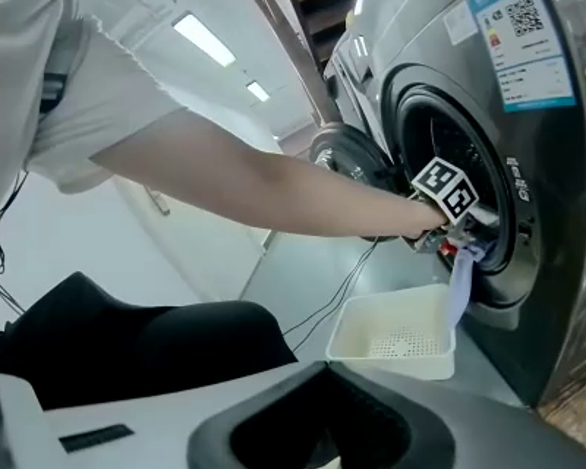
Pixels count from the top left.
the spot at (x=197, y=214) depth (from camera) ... 1.76 m
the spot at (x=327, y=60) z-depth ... 1.64 m
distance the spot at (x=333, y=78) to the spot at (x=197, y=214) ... 1.37 m
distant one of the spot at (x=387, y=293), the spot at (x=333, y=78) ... the spot at (x=333, y=78)
